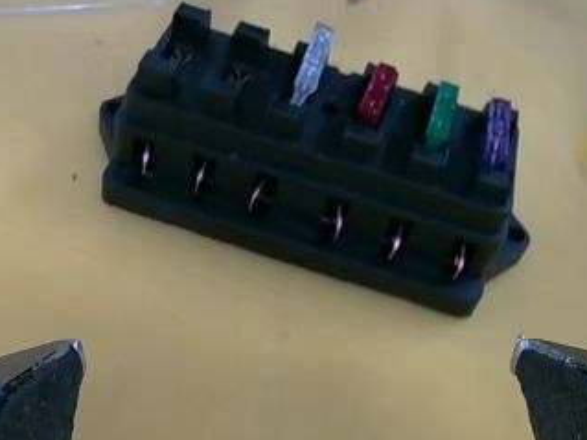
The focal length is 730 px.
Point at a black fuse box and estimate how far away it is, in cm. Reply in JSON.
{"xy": [306, 185], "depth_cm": 17.5}
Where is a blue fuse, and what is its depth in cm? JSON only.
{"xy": [501, 116], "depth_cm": 18.2}
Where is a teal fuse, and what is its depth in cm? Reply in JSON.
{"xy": [440, 120], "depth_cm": 17.6}
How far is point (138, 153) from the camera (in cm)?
18.1
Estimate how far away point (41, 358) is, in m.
0.093
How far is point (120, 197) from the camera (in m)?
0.185
